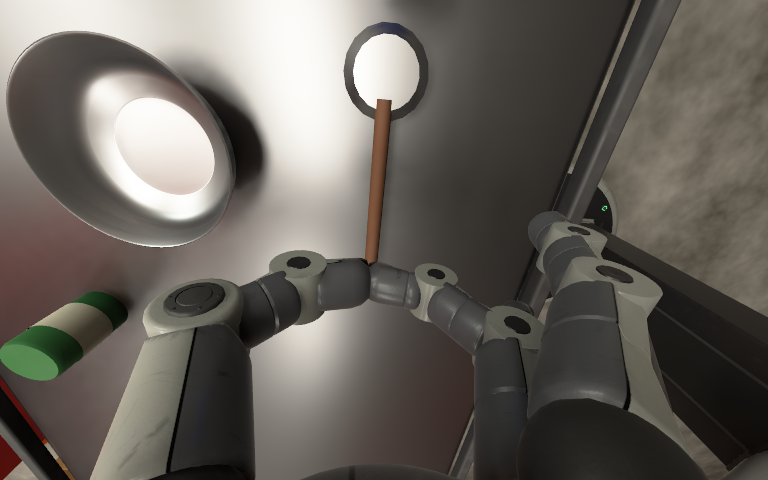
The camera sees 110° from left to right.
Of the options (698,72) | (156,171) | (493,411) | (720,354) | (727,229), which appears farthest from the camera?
(727,229)

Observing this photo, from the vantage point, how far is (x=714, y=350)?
0.506 metres

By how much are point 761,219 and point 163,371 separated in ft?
7.123

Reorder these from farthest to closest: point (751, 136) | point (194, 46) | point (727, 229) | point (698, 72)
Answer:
point (727, 229)
point (751, 136)
point (698, 72)
point (194, 46)

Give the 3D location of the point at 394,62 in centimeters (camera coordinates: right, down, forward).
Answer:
(0.9, -15.7, 24.1)

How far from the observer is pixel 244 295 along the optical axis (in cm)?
10.1

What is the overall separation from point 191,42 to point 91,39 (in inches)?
2.71

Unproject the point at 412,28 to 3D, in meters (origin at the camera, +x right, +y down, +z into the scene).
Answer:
(0.026, -0.192, 0.246)

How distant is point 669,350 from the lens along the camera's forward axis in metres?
0.580

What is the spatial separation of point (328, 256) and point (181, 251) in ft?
0.603

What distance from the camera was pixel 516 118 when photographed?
280mm

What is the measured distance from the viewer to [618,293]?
0.074 m

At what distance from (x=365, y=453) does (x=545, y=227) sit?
23.85 inches

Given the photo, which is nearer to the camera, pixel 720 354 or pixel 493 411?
pixel 493 411

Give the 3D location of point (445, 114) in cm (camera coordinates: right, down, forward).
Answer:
(6.3, -12.8, 27.7)

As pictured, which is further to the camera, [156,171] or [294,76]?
[156,171]

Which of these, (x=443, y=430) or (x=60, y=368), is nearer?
(x=60, y=368)

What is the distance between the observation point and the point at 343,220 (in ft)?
1.069

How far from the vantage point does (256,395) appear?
461mm

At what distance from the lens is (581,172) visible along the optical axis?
0.287 metres

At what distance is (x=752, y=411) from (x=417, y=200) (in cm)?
67.7

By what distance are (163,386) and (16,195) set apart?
0.446 m

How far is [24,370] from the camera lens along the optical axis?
30.2 cm
